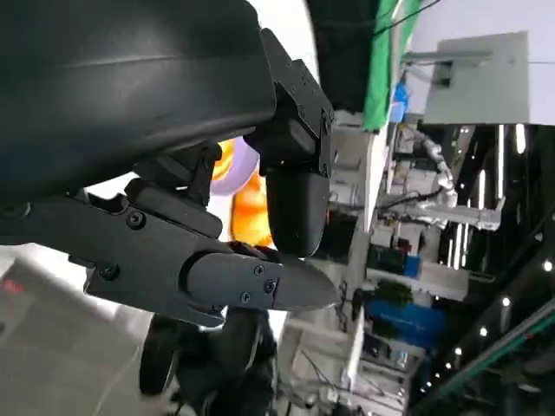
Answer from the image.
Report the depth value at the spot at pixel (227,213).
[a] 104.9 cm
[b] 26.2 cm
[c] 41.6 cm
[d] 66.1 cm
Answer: c
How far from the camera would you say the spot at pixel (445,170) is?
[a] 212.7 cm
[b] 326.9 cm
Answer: a
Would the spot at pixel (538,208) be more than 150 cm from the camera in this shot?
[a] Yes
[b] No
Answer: a
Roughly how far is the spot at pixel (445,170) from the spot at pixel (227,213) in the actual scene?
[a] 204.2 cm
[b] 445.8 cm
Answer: a
